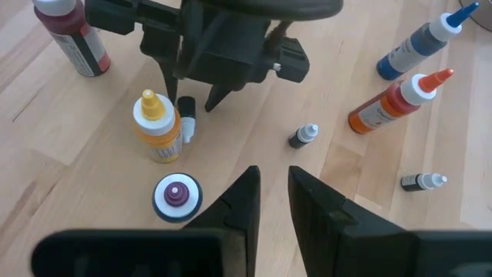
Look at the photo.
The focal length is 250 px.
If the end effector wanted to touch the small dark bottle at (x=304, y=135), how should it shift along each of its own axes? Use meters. right 0.051, down 0.033 and forward 0.147
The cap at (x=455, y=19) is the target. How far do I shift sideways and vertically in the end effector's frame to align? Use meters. right 0.213 and up 0.080
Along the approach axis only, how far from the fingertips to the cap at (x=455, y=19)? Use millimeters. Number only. 195
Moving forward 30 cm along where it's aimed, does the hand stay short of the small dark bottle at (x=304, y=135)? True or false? False
